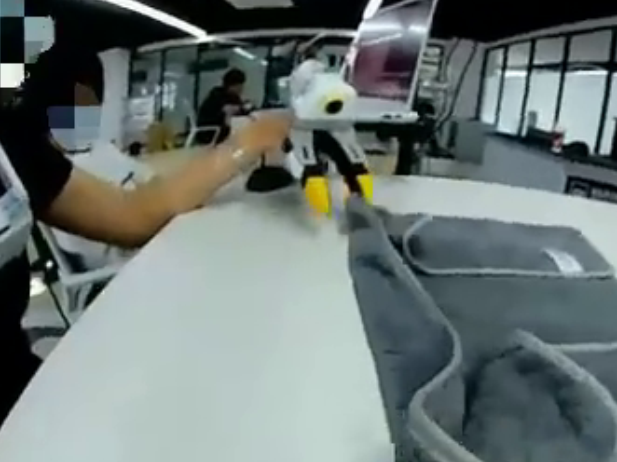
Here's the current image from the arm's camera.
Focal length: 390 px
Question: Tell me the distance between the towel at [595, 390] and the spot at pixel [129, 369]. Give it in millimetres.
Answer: About 284 mm apart.

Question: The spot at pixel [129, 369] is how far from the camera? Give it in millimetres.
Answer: Close to 222 mm.

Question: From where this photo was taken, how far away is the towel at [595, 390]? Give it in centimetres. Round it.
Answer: Around 17 cm.

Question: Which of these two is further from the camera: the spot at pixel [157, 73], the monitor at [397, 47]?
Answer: The spot at pixel [157, 73] is the farther one.

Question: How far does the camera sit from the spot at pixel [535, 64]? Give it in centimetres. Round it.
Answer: I'd say 486 cm.

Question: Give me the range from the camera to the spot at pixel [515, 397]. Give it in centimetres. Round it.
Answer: Maybe 18 cm.

